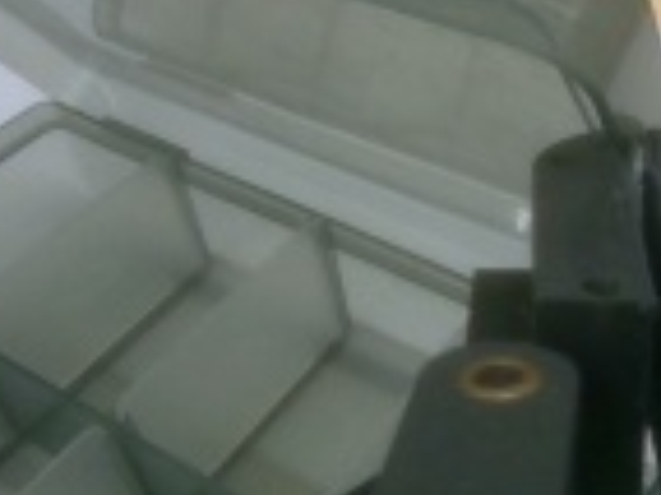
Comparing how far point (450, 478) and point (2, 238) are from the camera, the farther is point (2, 238).
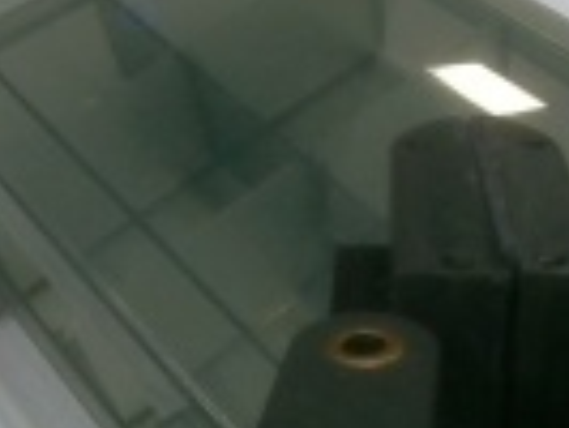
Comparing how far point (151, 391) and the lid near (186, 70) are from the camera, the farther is the lid near (186, 70).
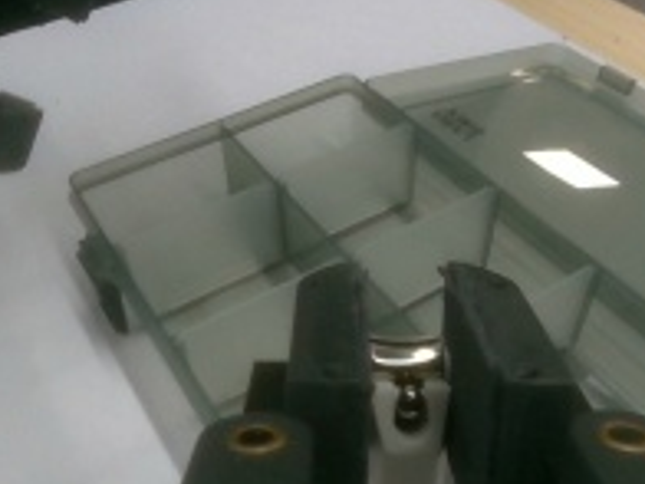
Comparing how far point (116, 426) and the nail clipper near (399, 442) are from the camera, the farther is point (116, 426).
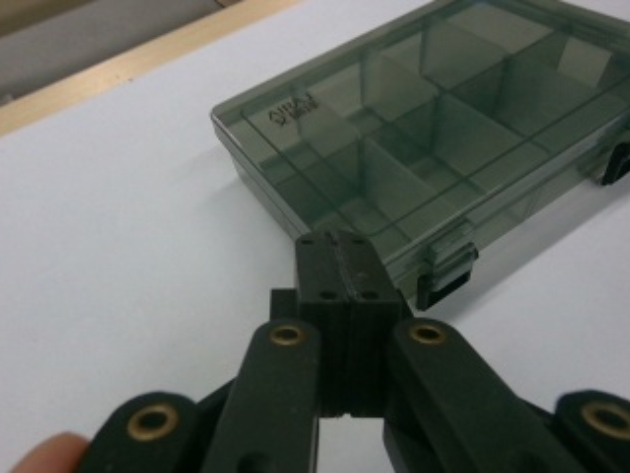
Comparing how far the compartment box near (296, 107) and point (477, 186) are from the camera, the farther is the compartment box near (296, 107).
